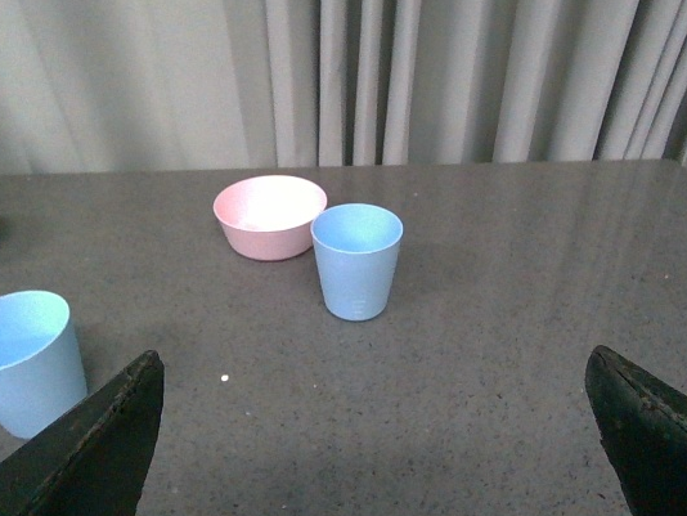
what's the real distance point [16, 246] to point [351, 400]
About 42.2 cm, straight-line.
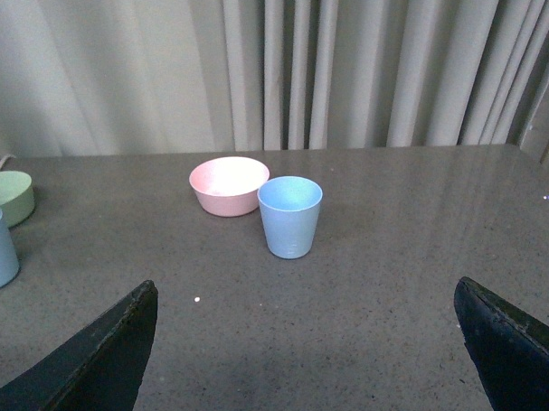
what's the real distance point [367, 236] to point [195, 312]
About 24.5 cm, straight-line.
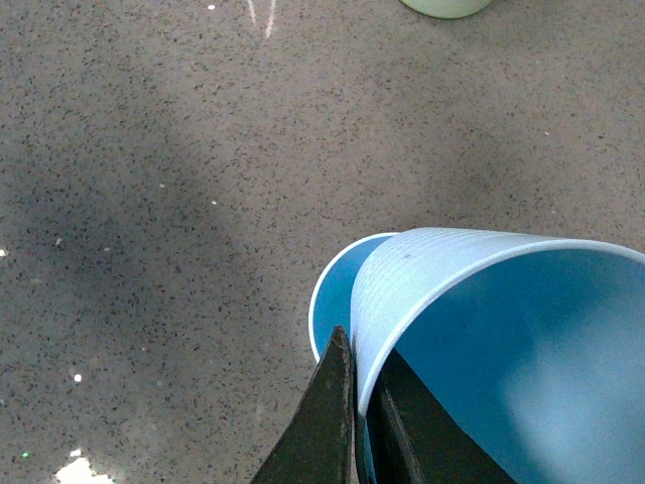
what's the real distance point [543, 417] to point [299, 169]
About 19.1 cm, straight-line.
